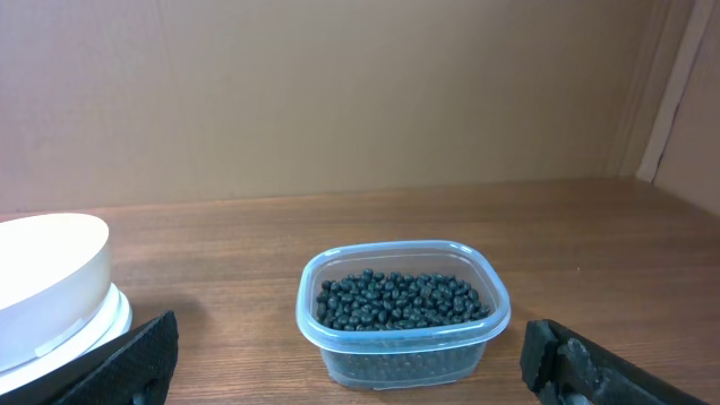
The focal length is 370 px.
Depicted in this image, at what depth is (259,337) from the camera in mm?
343

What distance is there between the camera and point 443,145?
614 mm

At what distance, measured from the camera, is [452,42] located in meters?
0.545

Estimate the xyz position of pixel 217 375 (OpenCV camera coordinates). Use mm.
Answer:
(-120, 146, 307)

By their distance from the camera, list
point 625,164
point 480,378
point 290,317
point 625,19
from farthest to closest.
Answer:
point 625,164 > point 625,19 > point 290,317 > point 480,378

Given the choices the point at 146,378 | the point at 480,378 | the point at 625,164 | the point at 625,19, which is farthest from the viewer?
the point at 625,164

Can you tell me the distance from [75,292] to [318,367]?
0.655ft

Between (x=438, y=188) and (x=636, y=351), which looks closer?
(x=636, y=351)

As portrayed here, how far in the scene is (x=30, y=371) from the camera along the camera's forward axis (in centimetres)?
26.7

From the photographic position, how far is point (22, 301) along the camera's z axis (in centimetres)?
24.4

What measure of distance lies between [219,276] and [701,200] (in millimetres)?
703

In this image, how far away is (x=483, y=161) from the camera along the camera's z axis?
631mm

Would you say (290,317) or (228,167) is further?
(228,167)

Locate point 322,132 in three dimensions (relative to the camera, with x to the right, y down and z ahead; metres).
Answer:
(-0.061, -0.112, 0.593)

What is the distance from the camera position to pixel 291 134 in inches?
23.26

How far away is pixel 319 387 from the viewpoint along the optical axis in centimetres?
29.3

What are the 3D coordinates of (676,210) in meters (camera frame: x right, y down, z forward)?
(0.464, 0.012, 0.538)

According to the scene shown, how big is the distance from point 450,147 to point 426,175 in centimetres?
6.2

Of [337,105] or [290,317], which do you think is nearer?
[290,317]

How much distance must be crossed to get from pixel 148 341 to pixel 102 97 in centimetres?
61.0

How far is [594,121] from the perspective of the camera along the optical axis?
2.009 ft

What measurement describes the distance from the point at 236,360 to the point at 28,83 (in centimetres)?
53.9

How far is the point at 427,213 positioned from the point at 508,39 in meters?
0.288
